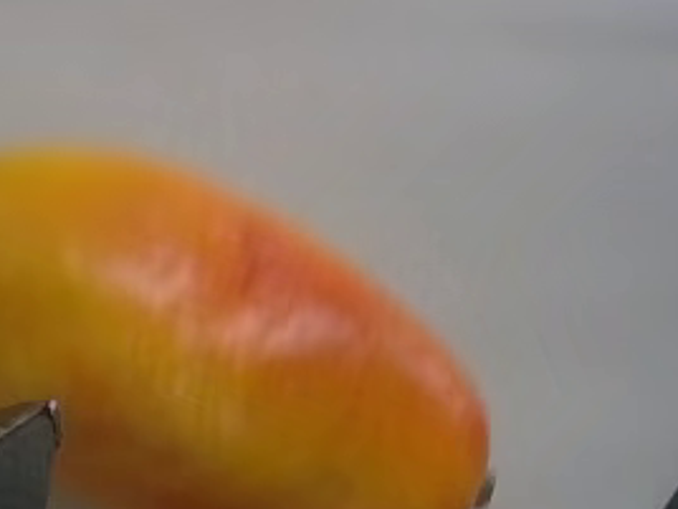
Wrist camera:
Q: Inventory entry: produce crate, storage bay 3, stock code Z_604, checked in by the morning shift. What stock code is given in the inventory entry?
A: Z_604
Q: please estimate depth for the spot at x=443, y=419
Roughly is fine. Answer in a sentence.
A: The distance from the camera to the spot at x=443, y=419 comes out to 162 millimetres.
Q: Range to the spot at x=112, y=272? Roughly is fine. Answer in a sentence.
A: The z-distance from the camera to the spot at x=112, y=272 is 146 millimetres.
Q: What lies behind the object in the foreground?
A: A plain, blurry grey surface is behind it.
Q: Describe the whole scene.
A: A smooth, rounded yellow and orange-red object that looks like a fruit fills much of the left and lower part of the view. Behind it is a plain grey surface, and small dark pieces, probably parts of the gripper, show near the bottom edge. The image is rather blurry.
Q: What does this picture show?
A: It shows a blurry close-up of a shiny yellow and orange-red object, probably a fruit, against a plain grey background.
